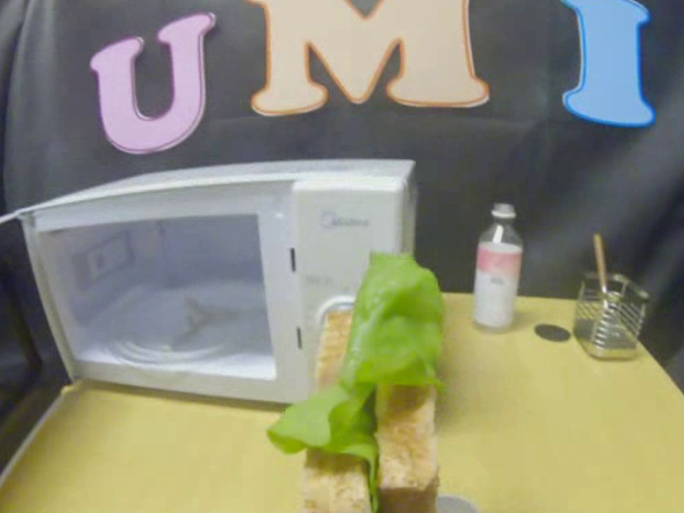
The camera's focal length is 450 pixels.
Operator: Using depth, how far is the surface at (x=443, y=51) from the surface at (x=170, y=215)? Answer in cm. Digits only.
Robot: 51.6
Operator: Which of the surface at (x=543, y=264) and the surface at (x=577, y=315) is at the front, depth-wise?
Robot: surface at (x=577, y=315)
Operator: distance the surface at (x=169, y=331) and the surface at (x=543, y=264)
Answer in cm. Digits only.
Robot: 59.3
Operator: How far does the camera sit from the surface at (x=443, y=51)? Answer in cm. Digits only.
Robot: 62.0
